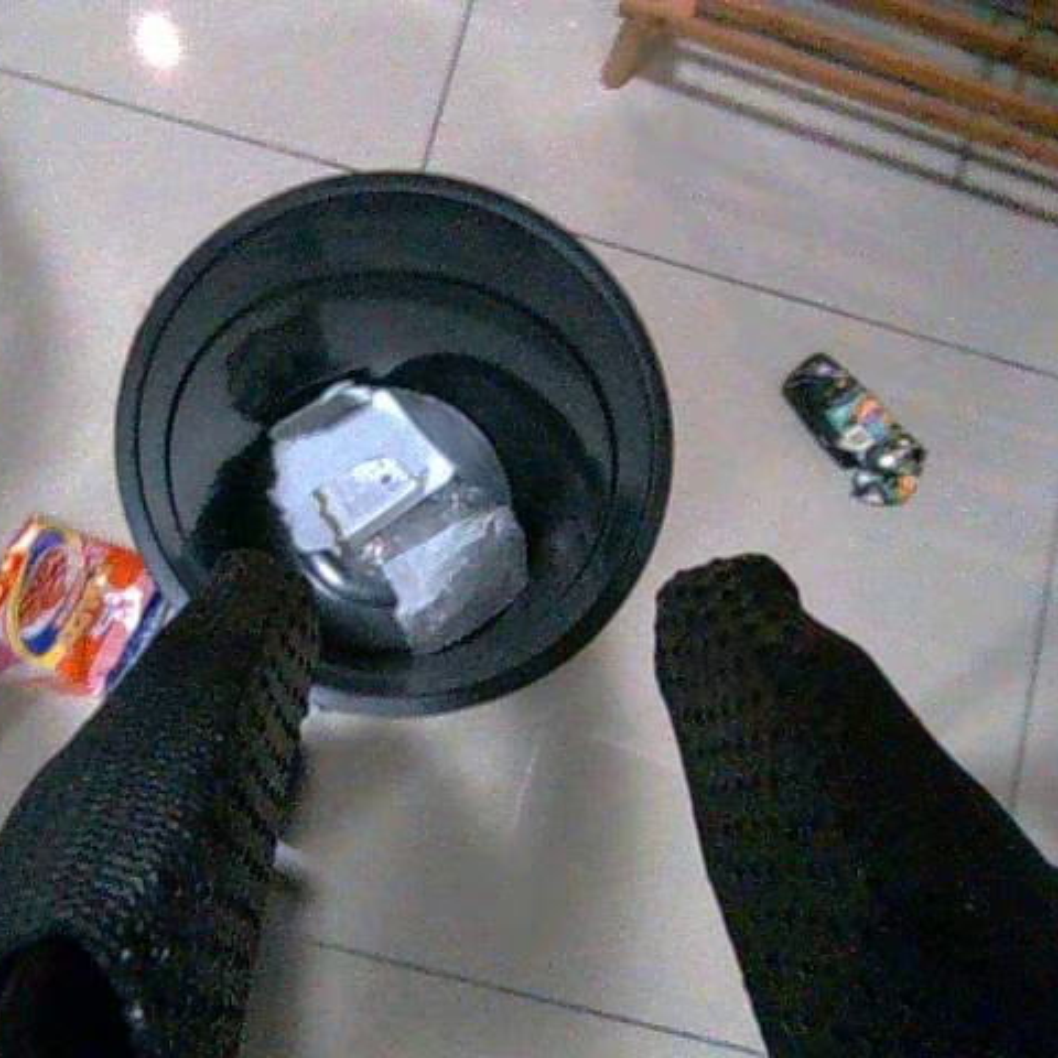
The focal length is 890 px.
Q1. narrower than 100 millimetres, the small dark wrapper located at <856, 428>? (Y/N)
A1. Y

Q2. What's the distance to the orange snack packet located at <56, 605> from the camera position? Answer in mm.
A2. 594 millimetres

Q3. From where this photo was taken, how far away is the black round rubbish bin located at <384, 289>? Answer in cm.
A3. 49.4 centimetres

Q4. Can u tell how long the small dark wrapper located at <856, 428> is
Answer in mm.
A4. 127 millimetres

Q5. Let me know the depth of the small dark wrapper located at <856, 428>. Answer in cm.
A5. 65.9 centimetres

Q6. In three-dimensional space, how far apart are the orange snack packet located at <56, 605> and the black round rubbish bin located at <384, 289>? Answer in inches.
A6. 12.1 inches

